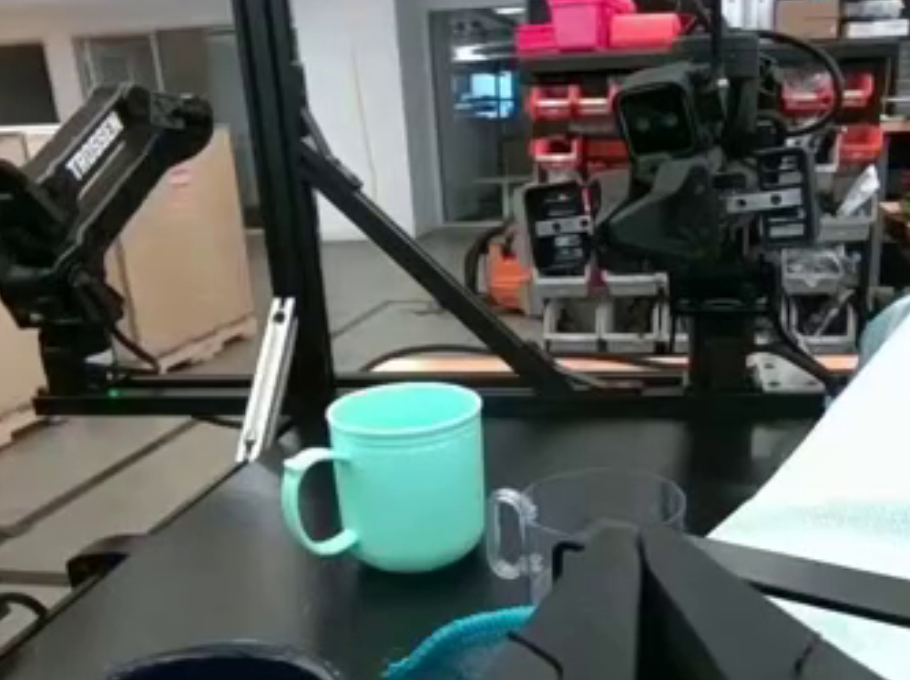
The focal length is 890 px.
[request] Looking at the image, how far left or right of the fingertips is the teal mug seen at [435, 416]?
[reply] Left: 73 millimeters
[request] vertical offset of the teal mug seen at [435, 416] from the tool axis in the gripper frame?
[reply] Down: 127 millimeters
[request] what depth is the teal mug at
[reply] Approx. 510 millimeters
